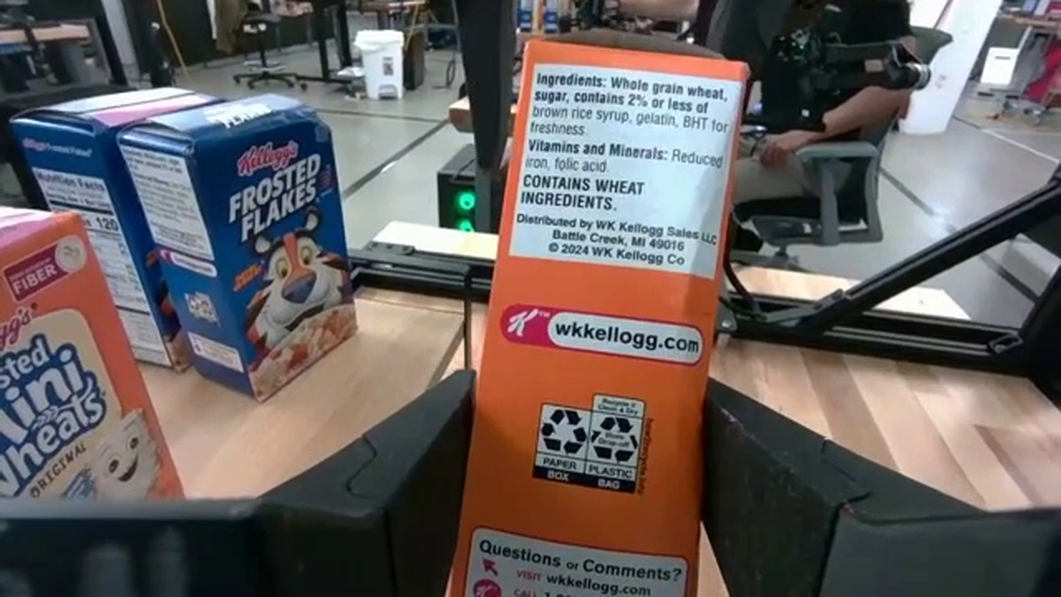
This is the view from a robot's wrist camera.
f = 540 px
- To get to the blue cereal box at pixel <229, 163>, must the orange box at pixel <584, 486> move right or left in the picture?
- left
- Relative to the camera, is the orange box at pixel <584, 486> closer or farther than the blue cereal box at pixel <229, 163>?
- closer
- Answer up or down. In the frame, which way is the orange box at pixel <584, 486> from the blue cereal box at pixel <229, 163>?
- down
